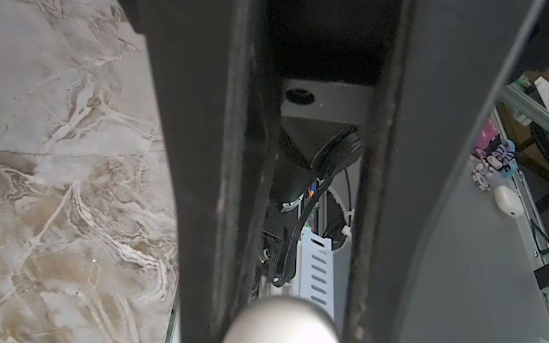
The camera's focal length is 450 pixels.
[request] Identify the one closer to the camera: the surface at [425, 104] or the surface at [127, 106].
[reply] That's the surface at [425, 104].
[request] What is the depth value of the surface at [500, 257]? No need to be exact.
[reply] It's roughly 66 centimeters from the lens.
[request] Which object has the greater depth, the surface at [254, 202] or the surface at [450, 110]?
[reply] Looks like the surface at [254, 202].
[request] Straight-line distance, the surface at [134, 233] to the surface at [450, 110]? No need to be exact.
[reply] I get 33 centimeters.
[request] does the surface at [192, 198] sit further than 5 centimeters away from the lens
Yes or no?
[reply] Yes
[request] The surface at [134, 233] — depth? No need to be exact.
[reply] Around 36 centimeters.
